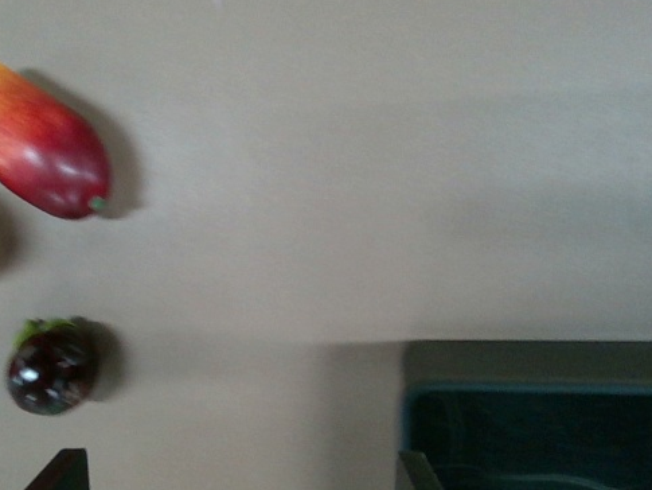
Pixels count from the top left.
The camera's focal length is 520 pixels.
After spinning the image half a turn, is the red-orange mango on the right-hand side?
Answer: yes
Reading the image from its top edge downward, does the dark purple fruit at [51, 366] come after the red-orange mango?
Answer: yes
